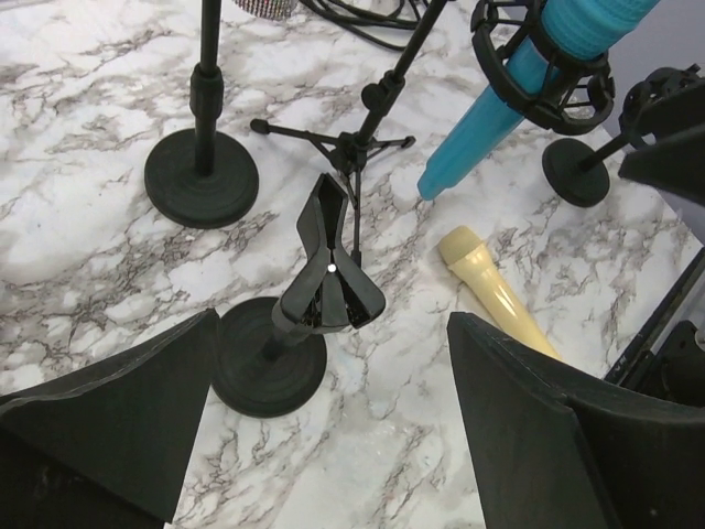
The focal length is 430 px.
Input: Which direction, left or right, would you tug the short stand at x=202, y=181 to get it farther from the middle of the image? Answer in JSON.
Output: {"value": "left"}
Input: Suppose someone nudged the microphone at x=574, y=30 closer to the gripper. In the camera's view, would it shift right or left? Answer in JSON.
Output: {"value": "left"}
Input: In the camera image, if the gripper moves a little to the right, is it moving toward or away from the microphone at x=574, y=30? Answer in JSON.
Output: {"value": "toward"}
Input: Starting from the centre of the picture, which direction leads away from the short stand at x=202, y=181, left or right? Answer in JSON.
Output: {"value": "right"}
